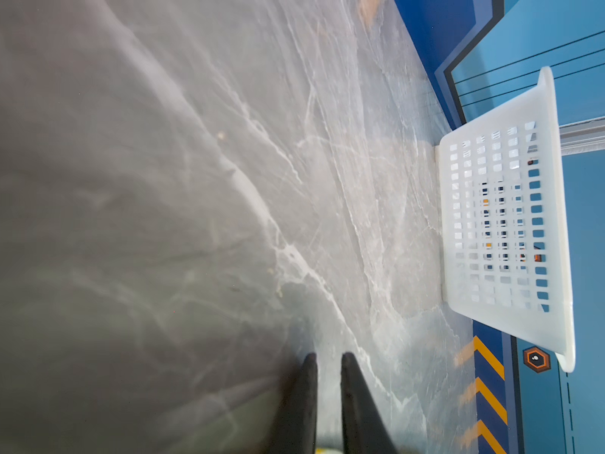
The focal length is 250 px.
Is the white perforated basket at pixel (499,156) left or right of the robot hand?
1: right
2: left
1
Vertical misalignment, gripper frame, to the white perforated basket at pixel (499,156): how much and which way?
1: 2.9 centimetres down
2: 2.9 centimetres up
2
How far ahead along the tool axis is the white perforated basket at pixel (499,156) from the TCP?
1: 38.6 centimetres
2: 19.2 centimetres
2
